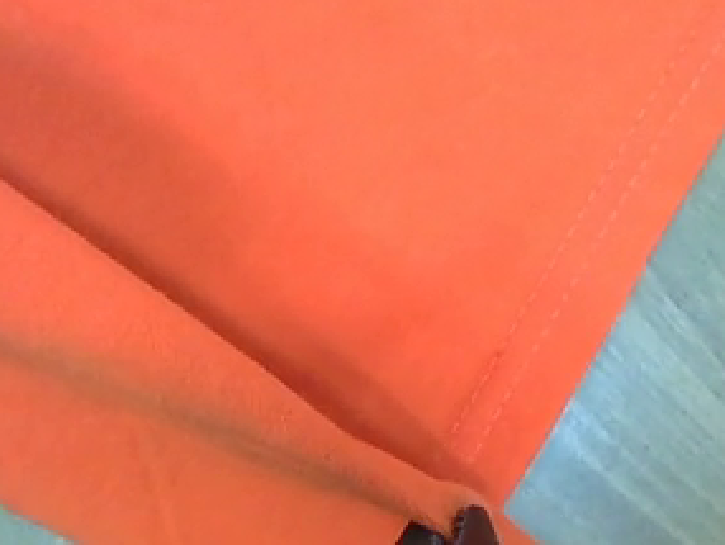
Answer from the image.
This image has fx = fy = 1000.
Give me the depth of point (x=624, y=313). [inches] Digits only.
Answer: 8.1
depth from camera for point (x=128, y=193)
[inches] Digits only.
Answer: 7.6
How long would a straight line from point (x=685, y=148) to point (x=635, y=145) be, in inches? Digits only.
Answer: 0.4
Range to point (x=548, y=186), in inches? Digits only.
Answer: 7.9
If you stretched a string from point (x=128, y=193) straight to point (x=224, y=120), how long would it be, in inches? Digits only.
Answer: 0.9
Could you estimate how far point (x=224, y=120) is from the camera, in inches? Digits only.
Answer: 7.6
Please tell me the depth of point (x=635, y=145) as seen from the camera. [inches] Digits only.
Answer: 8.0
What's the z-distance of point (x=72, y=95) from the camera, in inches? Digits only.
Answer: 7.5
